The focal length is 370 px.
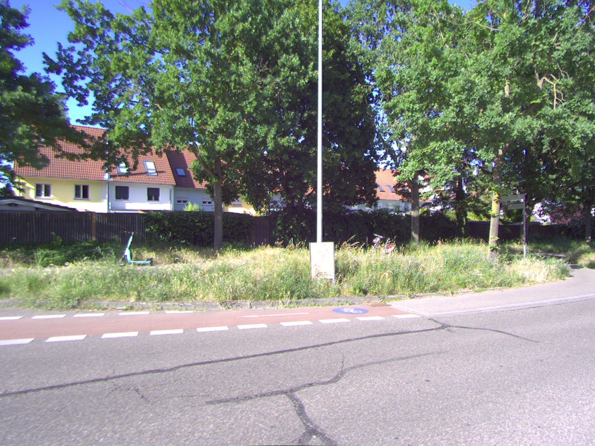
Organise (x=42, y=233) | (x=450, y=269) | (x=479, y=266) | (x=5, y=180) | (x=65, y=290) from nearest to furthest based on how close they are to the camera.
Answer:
1. (x=65, y=290)
2. (x=450, y=269)
3. (x=479, y=266)
4. (x=42, y=233)
5. (x=5, y=180)

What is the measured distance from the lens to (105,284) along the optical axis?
27.0 feet

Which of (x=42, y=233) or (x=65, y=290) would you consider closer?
(x=65, y=290)

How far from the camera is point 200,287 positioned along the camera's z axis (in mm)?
8094

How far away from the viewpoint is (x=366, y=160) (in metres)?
22.9

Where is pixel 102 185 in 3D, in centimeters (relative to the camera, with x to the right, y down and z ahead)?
(-1735, -317, 3215)

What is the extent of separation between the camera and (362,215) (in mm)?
24996

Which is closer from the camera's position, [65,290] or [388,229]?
[65,290]

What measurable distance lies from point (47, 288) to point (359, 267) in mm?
7248

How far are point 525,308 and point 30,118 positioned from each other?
1582 cm

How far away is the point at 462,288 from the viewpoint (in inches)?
378

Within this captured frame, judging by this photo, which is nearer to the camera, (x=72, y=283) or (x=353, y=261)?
(x=72, y=283)

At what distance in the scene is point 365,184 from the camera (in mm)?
21868

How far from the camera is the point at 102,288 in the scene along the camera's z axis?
8014mm

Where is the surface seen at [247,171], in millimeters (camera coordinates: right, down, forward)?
(-3131, -3111, 22903)

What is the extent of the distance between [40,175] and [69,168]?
85.9 inches

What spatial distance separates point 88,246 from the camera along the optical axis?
14.3 metres

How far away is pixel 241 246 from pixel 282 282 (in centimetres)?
910

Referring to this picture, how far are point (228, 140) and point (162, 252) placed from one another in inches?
198

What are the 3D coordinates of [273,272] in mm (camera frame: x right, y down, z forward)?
(-582, 1160, 8898)

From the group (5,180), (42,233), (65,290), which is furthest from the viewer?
(5,180)

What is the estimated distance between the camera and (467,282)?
32.4ft

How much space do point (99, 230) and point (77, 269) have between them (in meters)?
9.10
